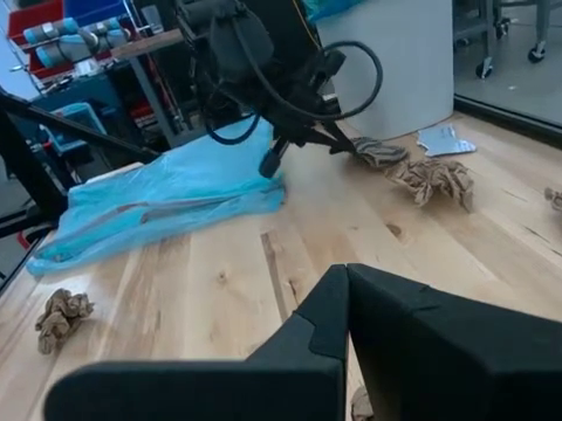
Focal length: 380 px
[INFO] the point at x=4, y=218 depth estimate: 78 cm
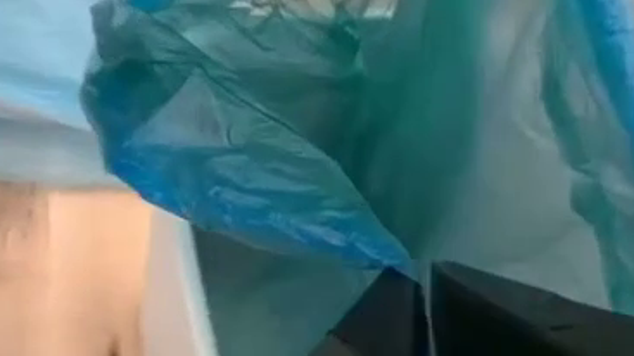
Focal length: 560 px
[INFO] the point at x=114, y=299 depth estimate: 42 cm
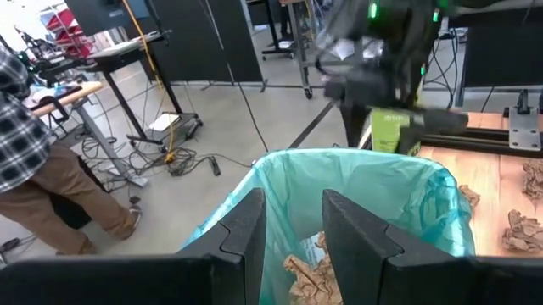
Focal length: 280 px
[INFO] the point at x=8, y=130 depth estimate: 115 cm
